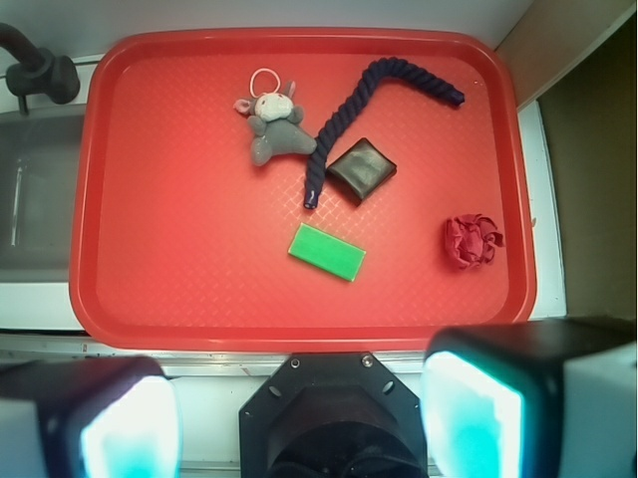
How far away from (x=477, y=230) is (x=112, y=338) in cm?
31.7

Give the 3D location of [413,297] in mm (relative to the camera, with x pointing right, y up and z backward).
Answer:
(98, -48, -292)

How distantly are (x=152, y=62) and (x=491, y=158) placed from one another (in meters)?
0.342

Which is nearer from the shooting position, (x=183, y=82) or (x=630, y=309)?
(x=630, y=309)

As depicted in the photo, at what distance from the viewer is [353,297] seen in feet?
0.952

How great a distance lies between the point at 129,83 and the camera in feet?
0.997

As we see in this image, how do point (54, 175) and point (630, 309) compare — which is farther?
point (54, 175)

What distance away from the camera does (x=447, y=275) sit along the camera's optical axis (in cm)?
29.6

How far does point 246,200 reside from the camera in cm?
29.5

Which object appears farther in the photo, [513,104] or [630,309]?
[513,104]

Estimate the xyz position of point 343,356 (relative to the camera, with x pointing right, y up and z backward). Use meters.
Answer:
(0.033, -0.093, -0.271)

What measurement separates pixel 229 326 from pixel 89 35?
1.008 ft

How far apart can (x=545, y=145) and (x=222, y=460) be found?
0.428 meters

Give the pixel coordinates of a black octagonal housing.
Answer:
(328,412)

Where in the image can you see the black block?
(362, 169)

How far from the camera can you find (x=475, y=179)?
306mm

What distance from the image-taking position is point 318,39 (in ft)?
0.991

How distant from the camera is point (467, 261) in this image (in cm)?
27.2

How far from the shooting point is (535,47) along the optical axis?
0.879 ft
